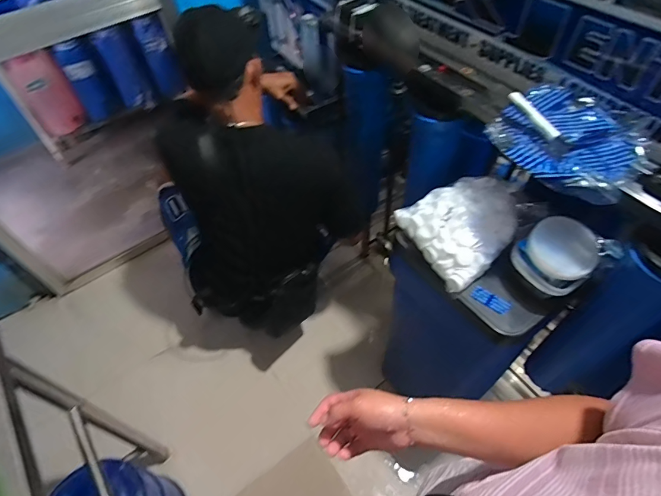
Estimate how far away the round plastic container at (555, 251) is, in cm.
70.6
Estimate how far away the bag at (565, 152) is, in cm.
61.6
